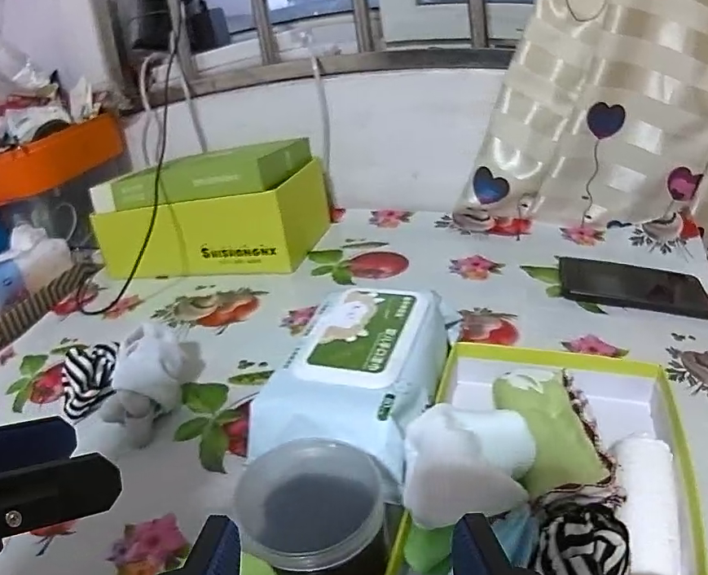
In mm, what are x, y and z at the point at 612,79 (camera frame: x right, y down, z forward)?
(257, -226, 433)

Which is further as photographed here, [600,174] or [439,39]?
[439,39]

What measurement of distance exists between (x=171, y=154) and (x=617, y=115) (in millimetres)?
632

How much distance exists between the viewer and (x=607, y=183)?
0.521 meters

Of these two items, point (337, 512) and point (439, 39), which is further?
point (439, 39)

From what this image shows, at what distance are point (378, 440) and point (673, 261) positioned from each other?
17.53 inches

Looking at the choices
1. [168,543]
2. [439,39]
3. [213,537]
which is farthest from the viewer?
[439,39]

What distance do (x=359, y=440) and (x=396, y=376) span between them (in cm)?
4.3

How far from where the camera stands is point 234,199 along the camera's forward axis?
1.695ft

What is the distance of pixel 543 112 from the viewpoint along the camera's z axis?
514mm

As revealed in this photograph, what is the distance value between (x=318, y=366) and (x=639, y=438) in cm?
19.3

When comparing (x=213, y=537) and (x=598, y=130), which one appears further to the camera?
(x=598, y=130)

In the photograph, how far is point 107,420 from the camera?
330 mm

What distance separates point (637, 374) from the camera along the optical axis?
0.303 meters

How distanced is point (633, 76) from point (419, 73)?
0.830 feet

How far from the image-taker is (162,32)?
683 mm

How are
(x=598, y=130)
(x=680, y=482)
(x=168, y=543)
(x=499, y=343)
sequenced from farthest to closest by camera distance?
(x=598, y=130)
(x=499, y=343)
(x=168, y=543)
(x=680, y=482)

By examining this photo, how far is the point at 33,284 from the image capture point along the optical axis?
1.958 ft

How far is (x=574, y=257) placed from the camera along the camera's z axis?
49.9 cm

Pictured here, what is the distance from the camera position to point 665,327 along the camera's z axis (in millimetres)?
394

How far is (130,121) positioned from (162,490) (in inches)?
25.88

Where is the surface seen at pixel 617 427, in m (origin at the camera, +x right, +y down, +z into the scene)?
(0.177, 0.085, 0.293)

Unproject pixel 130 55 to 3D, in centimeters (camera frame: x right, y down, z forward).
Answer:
(-35.4, -40.2, 70.9)
